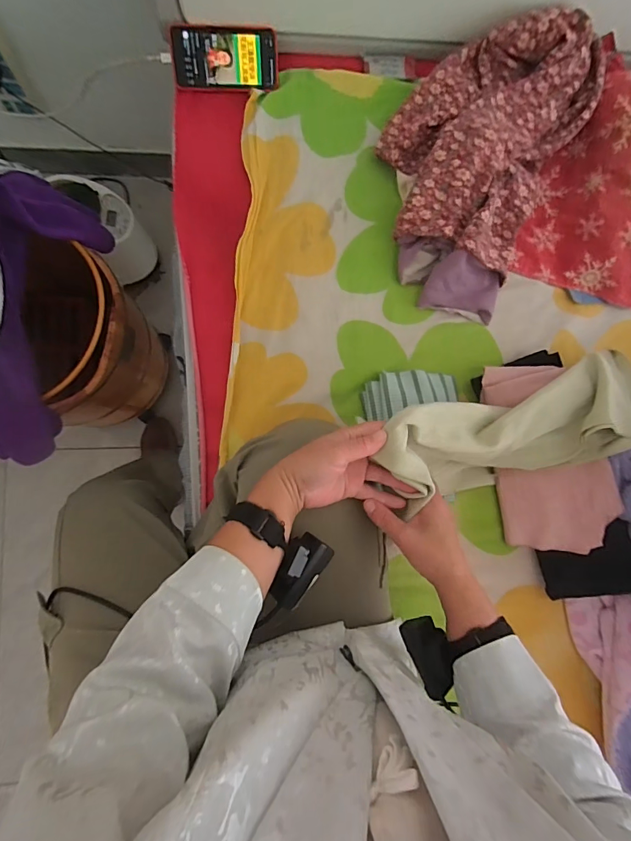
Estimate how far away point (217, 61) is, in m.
0.605
